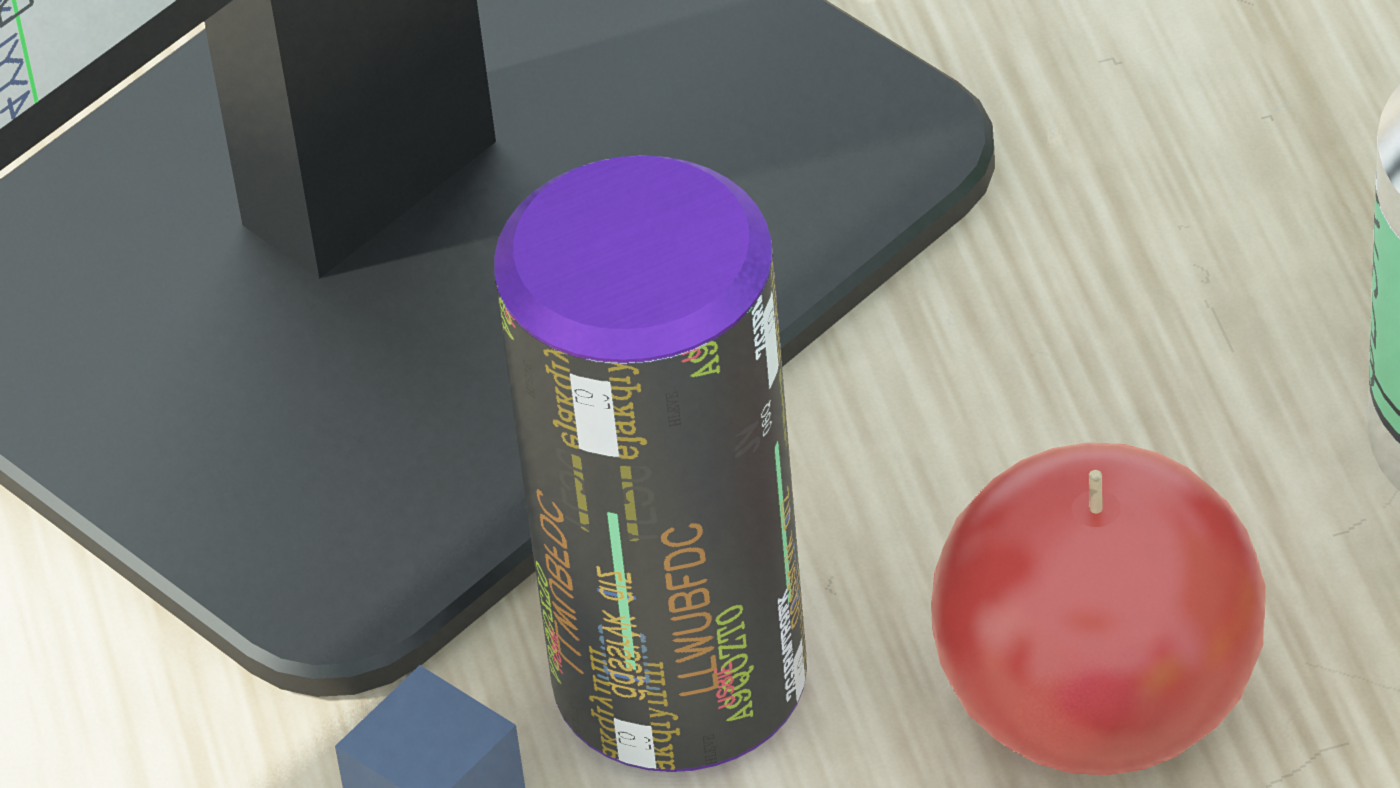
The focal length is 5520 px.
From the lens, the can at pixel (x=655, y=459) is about 105 cm away.
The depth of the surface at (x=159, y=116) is 125 cm.
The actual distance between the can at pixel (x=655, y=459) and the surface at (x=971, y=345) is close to 17 cm.
